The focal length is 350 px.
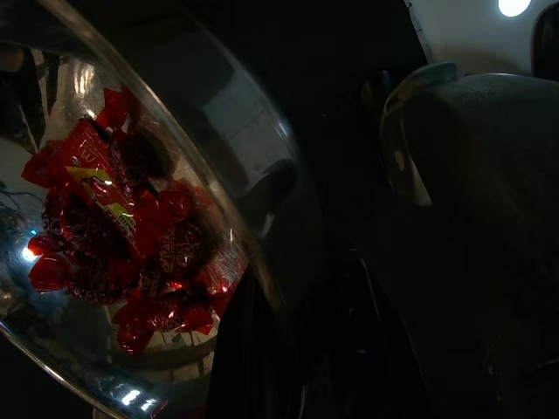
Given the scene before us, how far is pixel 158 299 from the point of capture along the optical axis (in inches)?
6.95

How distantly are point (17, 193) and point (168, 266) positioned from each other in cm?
9.3

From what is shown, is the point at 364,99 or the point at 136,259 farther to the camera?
the point at 364,99

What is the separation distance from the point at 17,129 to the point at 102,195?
5.0cm

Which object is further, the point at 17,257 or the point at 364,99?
the point at 364,99

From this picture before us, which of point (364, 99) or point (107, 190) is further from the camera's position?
point (364, 99)

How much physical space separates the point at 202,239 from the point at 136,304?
58 mm

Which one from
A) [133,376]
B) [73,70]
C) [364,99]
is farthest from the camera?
[364,99]

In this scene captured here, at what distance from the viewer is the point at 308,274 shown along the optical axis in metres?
0.078

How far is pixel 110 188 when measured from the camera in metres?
0.168

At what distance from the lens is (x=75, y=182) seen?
16.9 cm

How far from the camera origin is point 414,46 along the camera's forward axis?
0.596m

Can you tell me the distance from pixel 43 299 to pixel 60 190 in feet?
0.258

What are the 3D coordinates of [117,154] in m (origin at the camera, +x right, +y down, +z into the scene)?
(-0.073, -0.025, 0.155)

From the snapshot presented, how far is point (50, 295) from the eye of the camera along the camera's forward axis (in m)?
0.205

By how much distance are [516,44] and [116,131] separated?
0.660 metres

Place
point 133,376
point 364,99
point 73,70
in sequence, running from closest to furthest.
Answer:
point 73,70 → point 133,376 → point 364,99

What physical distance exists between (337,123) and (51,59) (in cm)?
55.0

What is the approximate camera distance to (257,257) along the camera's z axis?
0.225 ft

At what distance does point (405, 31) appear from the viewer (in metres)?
0.591

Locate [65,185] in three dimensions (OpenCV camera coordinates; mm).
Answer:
(-107, -12, 172)

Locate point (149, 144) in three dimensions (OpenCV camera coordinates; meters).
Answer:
(-0.060, -0.031, 0.161)

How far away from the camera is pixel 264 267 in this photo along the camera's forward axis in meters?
0.069
